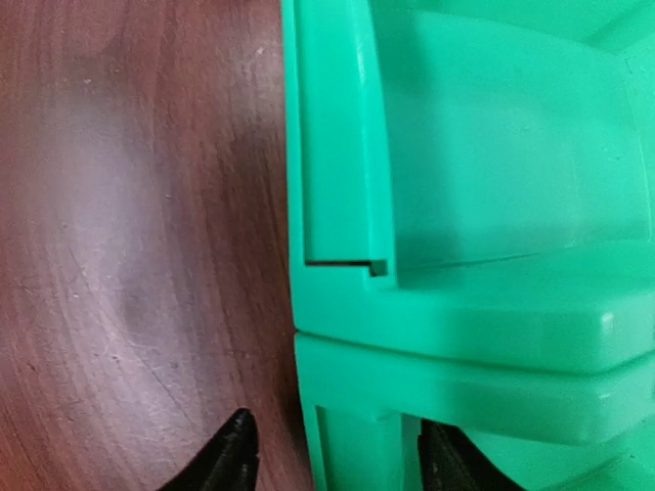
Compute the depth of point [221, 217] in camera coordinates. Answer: Approximately 0.110m.
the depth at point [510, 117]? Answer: Approximately 0.116m.
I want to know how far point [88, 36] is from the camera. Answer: Approximately 0.105m.
